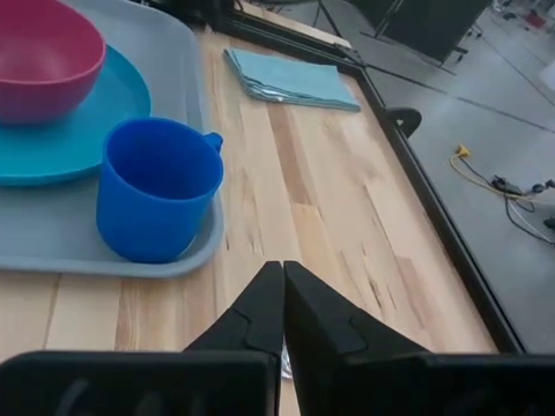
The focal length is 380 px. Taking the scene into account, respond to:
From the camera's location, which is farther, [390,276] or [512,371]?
[390,276]

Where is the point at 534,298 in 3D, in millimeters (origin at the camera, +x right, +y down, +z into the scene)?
(1418, 504, 2207)

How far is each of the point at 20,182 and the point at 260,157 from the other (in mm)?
269

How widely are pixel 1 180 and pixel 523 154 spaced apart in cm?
419.9

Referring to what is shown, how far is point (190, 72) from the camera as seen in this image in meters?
0.503

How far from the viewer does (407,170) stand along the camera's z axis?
0.605 meters

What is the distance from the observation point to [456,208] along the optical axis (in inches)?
98.04

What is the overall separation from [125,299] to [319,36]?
0.721 metres

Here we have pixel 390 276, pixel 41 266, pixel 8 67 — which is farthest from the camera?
pixel 390 276

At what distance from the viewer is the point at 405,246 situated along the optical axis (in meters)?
0.482

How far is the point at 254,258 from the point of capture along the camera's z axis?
36.6cm

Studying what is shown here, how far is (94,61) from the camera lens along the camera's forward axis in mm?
332

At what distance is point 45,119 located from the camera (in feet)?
1.038

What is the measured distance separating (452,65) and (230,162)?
491.0 centimetres

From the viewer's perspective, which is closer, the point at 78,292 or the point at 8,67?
the point at 78,292

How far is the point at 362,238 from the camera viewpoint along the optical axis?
0.456 metres

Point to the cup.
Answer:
(157,190)

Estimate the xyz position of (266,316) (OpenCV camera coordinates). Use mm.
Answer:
(-2, 20, 71)
